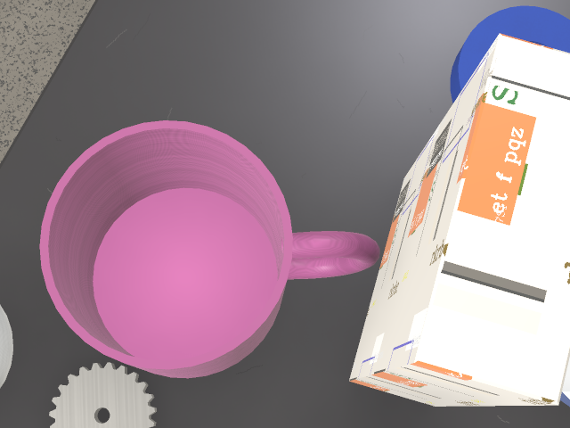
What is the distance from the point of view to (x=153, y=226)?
44.0 cm

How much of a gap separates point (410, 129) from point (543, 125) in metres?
0.19

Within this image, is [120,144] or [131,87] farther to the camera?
[131,87]

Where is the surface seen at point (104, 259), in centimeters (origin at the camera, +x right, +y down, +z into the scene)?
(-8.1, 2.0, 43.6)

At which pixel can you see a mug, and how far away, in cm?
(179, 249), 43.8 cm

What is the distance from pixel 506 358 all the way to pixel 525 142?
6.0 cm

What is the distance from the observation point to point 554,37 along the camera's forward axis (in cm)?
44.8

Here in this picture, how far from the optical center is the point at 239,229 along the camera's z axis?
1.447 ft

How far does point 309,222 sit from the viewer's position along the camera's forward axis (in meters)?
0.45

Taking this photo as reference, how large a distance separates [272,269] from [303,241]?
8.4 cm

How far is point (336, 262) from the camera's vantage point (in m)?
0.41

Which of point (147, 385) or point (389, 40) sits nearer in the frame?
point (147, 385)

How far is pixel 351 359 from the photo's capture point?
43.5cm

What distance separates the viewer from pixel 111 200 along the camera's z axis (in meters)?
0.41

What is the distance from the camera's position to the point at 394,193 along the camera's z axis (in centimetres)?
45.1

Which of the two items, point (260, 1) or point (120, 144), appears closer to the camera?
point (120, 144)

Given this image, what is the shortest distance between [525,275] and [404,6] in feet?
0.78

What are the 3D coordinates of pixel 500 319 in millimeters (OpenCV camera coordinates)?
(58, 28, 260)
